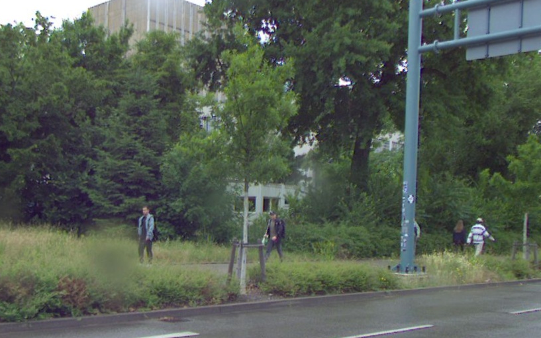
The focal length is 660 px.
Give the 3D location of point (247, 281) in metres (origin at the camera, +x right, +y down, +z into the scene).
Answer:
(-0.52, 2.39, 14.77)

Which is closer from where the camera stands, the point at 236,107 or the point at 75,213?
the point at 236,107

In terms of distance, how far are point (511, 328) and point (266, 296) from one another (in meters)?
4.39

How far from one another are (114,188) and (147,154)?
177cm

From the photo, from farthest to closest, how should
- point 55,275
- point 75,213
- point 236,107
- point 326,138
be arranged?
point 326,138
point 75,213
point 236,107
point 55,275

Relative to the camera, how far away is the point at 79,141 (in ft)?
94.5

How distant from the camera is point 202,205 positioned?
23.7 meters

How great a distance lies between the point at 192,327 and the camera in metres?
9.90

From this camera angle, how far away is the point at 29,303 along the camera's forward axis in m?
8.93

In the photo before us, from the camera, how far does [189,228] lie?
81.5ft

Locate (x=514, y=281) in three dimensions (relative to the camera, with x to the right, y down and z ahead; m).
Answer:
(7.02, 3.25, 21.35)

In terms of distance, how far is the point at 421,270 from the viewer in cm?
1801

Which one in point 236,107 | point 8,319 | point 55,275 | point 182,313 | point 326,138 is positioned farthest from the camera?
point 326,138

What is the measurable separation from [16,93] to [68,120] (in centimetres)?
258

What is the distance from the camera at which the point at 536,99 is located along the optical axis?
4089 centimetres

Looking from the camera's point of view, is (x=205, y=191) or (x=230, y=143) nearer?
(x=230, y=143)

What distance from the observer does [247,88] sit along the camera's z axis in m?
13.8

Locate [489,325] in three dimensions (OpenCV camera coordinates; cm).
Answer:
(344, 246, 1157)

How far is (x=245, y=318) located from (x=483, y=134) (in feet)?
98.4

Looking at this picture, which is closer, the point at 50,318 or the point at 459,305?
the point at 50,318

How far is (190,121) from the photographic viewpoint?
25.7m

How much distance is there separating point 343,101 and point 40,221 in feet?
53.4

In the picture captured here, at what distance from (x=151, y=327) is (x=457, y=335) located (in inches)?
172
